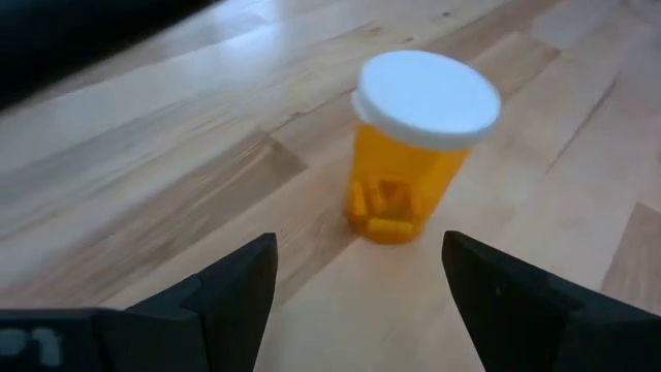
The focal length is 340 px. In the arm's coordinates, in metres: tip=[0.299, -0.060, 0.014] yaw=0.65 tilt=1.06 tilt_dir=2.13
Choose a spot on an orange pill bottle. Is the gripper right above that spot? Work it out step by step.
Orange pill bottle: pixel (413, 146)
Where the gripper would land: (346, 288)
Offset right in the image ≈ 0.009 m
Offset up in the image ≈ 0.017 m
Image right, in the arm's axes = (cos(yaw), sin(yaw)) = (cos(0.65), sin(0.65)) = (0.796, 0.605)
Image up, in the arm's axes = (-sin(yaw), cos(yaw)) = (-0.605, 0.796)
Move = offset right * image right + offset up * image up = 0.009 * (0.796, 0.605) + 0.017 * (-0.605, 0.796) = (-0.003, 0.019) m
Target = tip + move = (0.299, -0.060) + (-0.003, 0.019) = (0.296, -0.041) m
Distance to move = sqrt((-0.003)^2 + 0.019^2) = 0.019 m
Lined up (within 0.02 m)? 0.019 < 0.02, so yes
